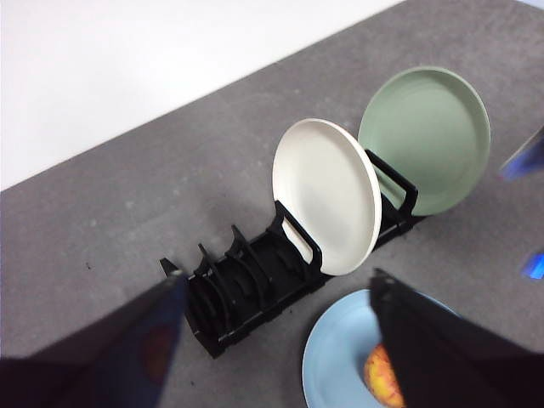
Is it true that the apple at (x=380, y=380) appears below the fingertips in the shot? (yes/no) yes
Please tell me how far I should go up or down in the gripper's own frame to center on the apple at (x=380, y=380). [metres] 0.222 metres down
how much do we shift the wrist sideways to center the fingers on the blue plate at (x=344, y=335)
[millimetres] 81 millimetres right
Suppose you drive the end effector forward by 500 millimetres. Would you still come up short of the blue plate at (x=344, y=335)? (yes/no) no
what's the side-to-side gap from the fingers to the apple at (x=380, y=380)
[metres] 0.100 metres right
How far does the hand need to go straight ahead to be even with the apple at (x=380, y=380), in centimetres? about 18.0 centimetres
